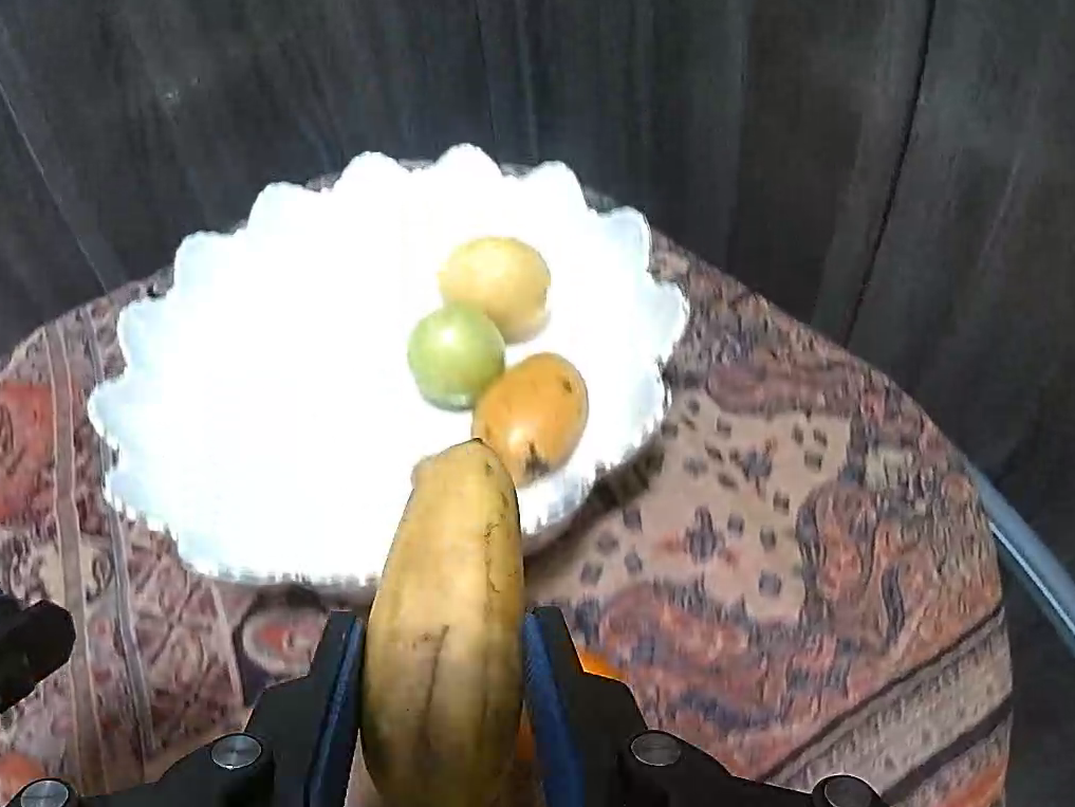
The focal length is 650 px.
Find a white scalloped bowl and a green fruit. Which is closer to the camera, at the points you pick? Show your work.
White scalloped bowl: at (264, 421), depth ≈ 34.1 cm
Green fruit: at (452, 345), depth ≈ 30.1 cm
Comparison: 30.1 < 34.1
Closer: green fruit
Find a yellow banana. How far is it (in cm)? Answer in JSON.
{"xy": [441, 664], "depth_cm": 10.8}
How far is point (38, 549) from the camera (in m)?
0.319
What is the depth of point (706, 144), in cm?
39.7
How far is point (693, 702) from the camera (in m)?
0.227
